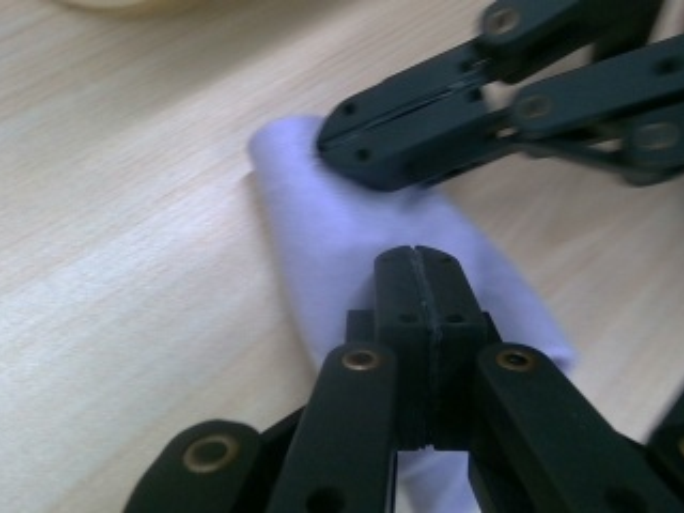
(1) Find the distance between point (x=413, y=191) and the camera.
Options: 50 cm | 19 cm | 30 cm | 11 cm
Solution: 11 cm
(2) From the camera, how far is point (x=623, y=304)?
Options: 56 cm | 16 cm | 30 cm | 9 cm
Solution: 16 cm
(3) Would you say point (x=336, y=242) is behind point (x=191, y=103), depth-wise, from the camera's view?
Options: No | Yes
Solution: No
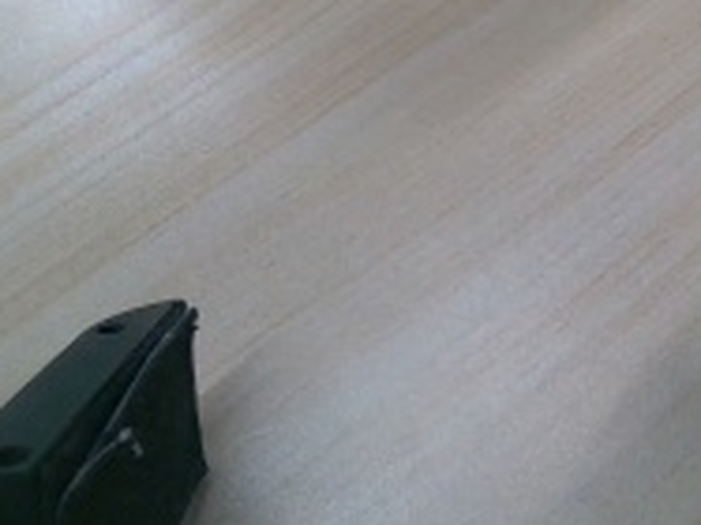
(4) Find the distance between point (x=601, y=328) and the camera.
Options: 11 cm | 8 cm
Solution: 11 cm
(5) From the camera, how far is point (x=350, y=16)?
Options: 15 cm | 5 cm | 3 cm | 9 cm
Solution: 15 cm
(6) Would you say point (x=174, y=5) is behind point (x=526, y=249), depth-wise, from the camera's view?
Options: Yes | No
Solution: Yes
